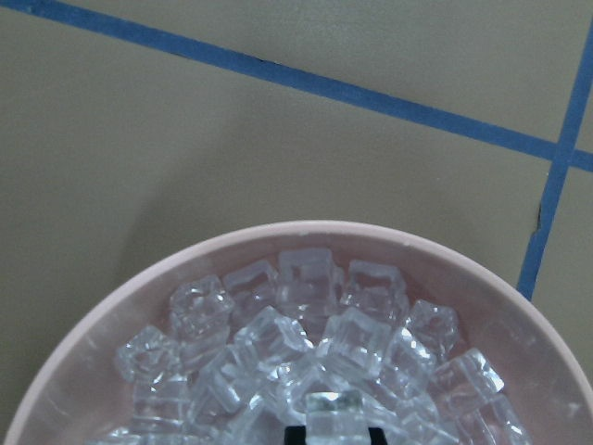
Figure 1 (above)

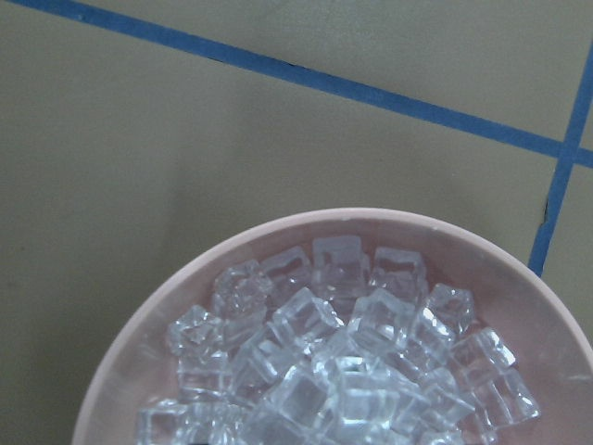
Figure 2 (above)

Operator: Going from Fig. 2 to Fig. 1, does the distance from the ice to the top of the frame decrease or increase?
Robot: increase
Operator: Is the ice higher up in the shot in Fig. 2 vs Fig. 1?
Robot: yes
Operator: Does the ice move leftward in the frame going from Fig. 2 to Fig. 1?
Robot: yes
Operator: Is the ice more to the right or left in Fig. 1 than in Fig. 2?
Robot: left
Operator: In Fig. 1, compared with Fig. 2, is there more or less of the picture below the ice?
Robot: less
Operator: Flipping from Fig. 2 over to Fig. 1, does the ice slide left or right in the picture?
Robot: left
